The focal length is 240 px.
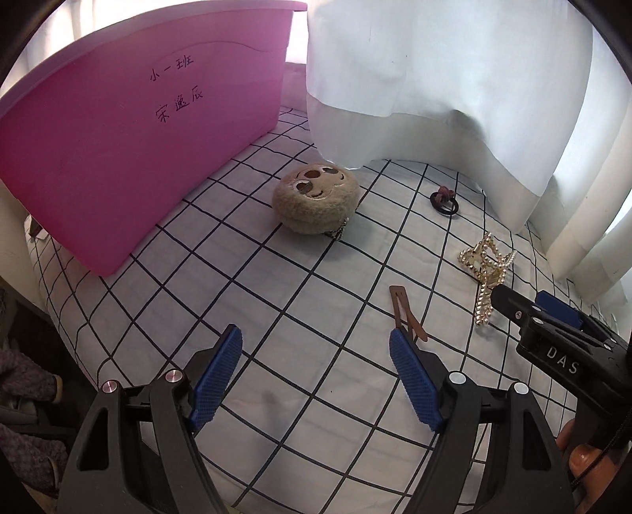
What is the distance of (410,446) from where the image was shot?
0.12 m

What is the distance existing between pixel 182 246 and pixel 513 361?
0.32 metres

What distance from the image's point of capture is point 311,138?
292 millimetres

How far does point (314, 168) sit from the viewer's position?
19.7 centimetres

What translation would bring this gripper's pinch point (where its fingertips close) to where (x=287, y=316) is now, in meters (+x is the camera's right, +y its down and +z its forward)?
(-0.020, 0.001, 0.037)

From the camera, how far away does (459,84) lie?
0.20 metres

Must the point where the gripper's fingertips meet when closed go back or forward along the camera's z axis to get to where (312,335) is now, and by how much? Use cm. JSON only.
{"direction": "forward", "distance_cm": 3.1}

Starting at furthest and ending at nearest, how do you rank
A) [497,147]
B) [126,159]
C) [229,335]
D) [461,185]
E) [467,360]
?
[461,185]
[497,147]
[467,360]
[126,159]
[229,335]

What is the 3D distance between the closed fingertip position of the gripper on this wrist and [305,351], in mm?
35

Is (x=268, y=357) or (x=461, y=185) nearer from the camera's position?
(x=268, y=357)

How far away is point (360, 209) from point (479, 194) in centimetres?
19.6

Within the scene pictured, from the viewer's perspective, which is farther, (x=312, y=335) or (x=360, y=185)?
(x=360, y=185)

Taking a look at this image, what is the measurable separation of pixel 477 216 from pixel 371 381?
0.23 metres

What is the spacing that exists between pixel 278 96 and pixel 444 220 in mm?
254

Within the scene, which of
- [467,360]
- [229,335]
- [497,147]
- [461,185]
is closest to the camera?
[229,335]

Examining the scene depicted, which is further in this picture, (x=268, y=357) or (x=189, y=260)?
(x=189, y=260)

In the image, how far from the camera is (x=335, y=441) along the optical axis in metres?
0.12

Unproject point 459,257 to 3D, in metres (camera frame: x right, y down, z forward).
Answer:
(0.140, -0.007, 0.207)

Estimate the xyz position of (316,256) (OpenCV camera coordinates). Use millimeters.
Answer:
(0, -6, 196)

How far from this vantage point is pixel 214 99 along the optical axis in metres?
0.17

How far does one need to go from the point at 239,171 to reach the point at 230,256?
113 mm

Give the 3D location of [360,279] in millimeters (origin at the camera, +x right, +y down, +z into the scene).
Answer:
(35, 12, 188)

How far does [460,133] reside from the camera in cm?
25.1

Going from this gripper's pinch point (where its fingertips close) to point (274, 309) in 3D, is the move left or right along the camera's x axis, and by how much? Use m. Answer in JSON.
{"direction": "left", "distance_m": 0.029}

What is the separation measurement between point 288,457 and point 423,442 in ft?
0.30

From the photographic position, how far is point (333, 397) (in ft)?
0.46

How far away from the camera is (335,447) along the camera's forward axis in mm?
122
